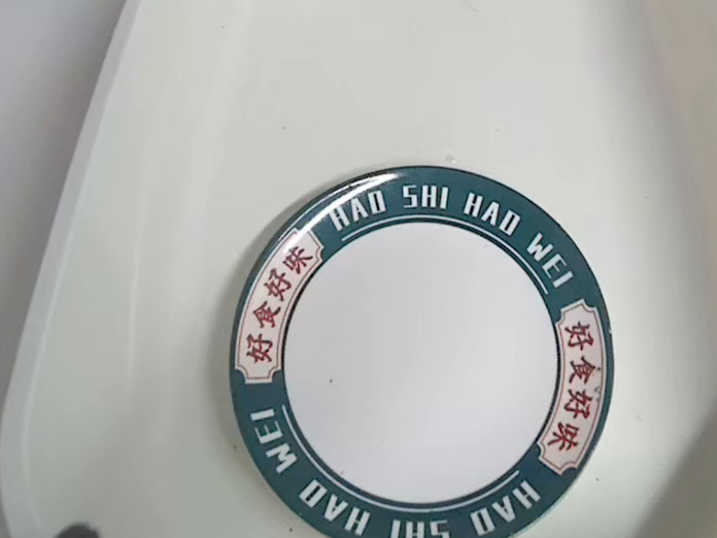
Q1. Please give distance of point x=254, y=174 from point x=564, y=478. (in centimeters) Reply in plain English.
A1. Going straight from point x=254, y=174 to point x=564, y=478 covers 21.9 cm.

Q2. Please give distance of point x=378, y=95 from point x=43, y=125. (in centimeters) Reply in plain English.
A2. Going straight from point x=378, y=95 to point x=43, y=125 covers 20.0 cm.

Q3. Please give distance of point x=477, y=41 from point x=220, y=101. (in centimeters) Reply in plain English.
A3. Going straight from point x=477, y=41 to point x=220, y=101 covers 16.5 cm.

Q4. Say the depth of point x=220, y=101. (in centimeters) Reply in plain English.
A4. In camera coordinates, point x=220, y=101 has a depth of 41.9 cm.

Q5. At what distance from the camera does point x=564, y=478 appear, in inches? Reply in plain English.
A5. Looking through the camera, point x=564, y=478 is about 12.2 in away.

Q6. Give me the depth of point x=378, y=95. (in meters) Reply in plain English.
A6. Along the camera's viewing axis, point x=378, y=95 is 0.419 m out.

